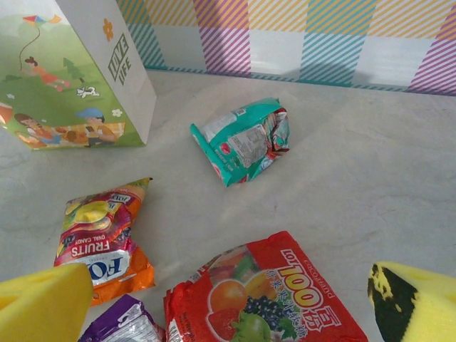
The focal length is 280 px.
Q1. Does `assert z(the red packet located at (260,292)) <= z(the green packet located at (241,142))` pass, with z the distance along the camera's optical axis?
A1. yes

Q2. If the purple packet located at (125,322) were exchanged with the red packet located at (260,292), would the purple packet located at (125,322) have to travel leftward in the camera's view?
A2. no

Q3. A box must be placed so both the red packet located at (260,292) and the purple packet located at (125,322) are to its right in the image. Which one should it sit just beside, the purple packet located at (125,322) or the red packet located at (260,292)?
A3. the purple packet

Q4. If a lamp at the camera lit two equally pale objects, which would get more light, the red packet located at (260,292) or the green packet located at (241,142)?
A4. the red packet

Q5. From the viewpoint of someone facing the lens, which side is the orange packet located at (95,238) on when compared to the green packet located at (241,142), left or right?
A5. right

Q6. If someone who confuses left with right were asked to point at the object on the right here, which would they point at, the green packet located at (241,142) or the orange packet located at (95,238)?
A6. the orange packet

